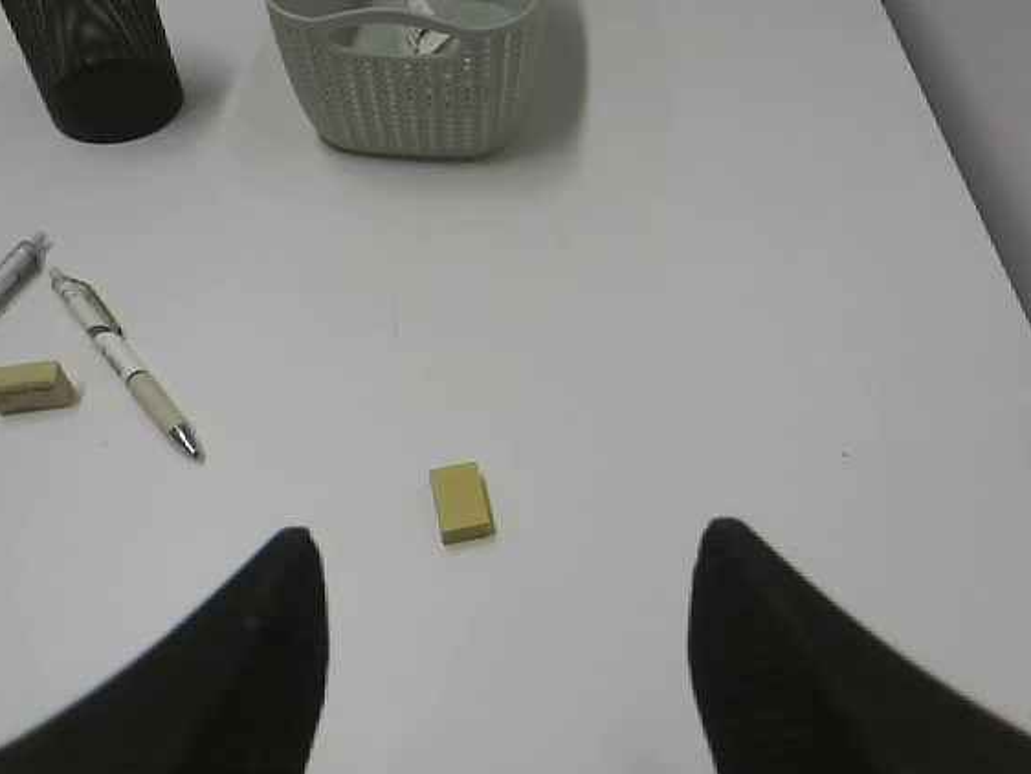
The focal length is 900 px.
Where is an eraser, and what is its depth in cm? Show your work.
Pixel: (461, 503)
Opposite edges: (454, 464), (470, 541)
Size in pixels = √((470 − 454)² + (541 − 464)²) = 79 px
Physical size ≈ 3.4 cm
Depth = focal length × physical size ÷ size in pixels = 900 × 3.4 ÷ 79 = 38.7 cm
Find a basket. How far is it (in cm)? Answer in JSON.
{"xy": [419, 101], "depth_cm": 48.8}
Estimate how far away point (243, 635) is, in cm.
8.9
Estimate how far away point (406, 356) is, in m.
0.44
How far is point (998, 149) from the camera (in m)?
0.53
